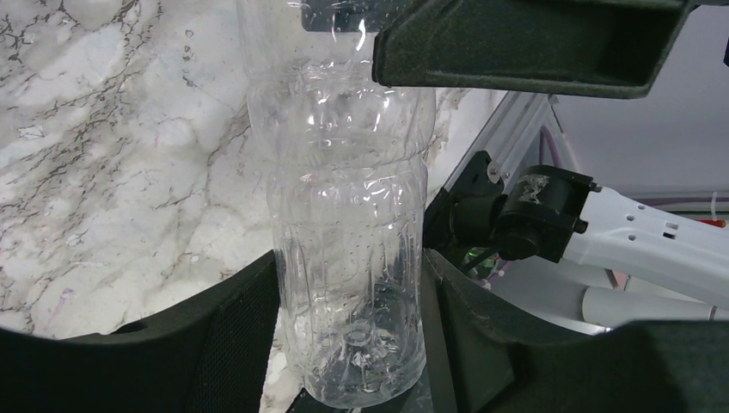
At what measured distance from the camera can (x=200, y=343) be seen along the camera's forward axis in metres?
0.07

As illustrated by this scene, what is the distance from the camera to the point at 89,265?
23.9cm

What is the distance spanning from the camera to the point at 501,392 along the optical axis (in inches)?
2.40

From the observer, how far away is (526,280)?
1.841ft

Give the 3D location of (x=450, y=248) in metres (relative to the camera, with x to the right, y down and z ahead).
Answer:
(0.098, 0.044, 0.441)

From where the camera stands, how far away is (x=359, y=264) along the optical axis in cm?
13.4

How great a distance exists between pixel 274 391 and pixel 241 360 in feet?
0.85

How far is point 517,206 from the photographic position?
13.98 inches

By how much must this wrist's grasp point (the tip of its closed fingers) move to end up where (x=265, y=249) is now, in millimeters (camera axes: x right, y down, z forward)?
(-79, 14, 163)

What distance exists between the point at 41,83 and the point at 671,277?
47.3cm

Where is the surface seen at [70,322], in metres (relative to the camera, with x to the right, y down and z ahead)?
(-0.187, 0.070, 0.233)

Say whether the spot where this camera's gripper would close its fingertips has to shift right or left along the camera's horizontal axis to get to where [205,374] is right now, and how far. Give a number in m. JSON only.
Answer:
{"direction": "left", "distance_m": 0.024}

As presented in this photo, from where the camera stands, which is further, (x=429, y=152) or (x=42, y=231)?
(x=429, y=152)

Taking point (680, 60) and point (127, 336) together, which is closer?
point (127, 336)

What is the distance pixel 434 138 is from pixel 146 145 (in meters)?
0.30

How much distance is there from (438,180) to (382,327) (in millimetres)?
324

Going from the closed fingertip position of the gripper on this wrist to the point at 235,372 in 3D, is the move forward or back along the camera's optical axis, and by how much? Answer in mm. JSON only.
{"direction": "back", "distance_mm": 60}

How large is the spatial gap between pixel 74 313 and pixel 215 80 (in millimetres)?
187

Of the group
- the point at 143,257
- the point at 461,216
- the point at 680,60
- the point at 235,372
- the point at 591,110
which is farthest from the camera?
the point at 591,110

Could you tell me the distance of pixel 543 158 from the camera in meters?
0.59

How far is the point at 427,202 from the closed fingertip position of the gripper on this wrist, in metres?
0.29

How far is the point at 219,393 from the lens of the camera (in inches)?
3.12

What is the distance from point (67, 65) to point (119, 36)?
38 millimetres

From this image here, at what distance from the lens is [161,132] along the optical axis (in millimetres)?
264

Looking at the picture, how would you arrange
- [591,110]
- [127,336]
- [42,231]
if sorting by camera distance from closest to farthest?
[127,336]
[42,231]
[591,110]

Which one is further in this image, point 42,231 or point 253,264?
point 42,231

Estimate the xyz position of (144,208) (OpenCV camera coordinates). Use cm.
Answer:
(-15.5, -0.2, 25.8)
